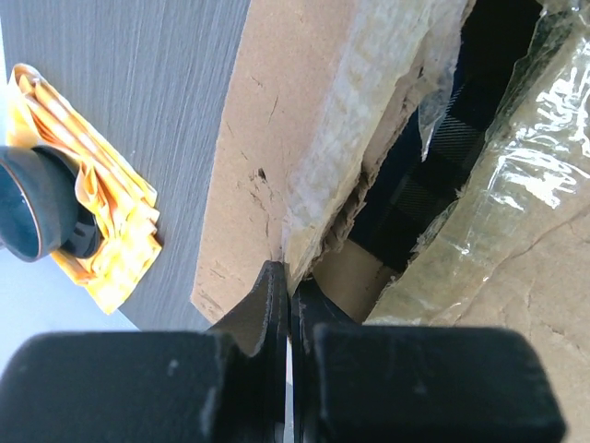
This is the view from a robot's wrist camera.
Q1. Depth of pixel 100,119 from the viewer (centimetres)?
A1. 38.5 centimetres

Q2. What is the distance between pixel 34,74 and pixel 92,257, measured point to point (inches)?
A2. 8.8 inches

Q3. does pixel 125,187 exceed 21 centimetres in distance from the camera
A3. yes

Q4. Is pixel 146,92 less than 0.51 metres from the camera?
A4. yes

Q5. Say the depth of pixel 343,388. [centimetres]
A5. 3.1 centimetres

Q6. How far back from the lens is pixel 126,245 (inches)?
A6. 17.2 inches

